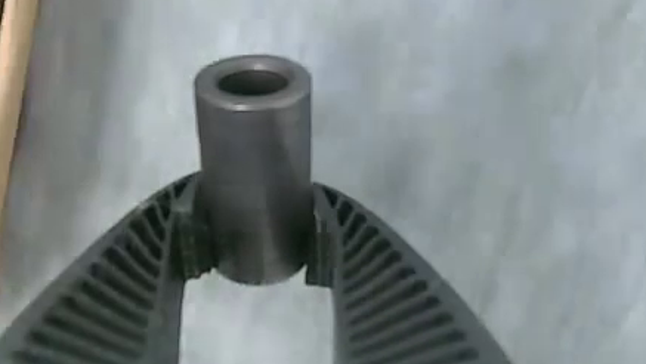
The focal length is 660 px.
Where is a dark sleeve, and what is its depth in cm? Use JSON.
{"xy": [253, 142], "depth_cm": 10.2}
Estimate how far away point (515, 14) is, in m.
0.187
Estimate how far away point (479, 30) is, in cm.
18.5
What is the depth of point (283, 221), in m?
0.110
